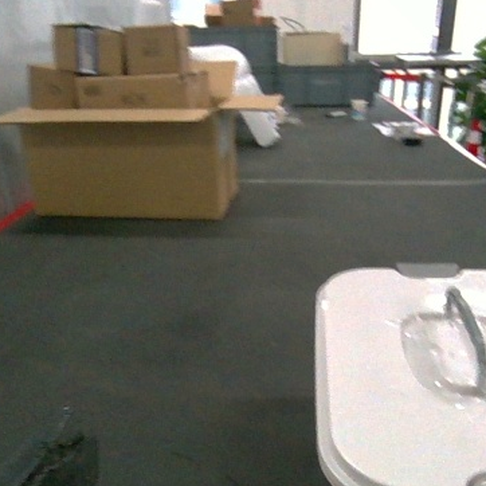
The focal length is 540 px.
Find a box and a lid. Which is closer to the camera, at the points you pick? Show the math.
Box: at (157, 50), depth ≈ 116.4 cm
Lid: at (411, 428), depth ≈ 36.2 cm
Compare the depths: 36.2 < 116.4
Answer: lid
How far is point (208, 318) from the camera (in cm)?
83.6
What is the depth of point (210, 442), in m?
0.59
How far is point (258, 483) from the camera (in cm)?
53.1
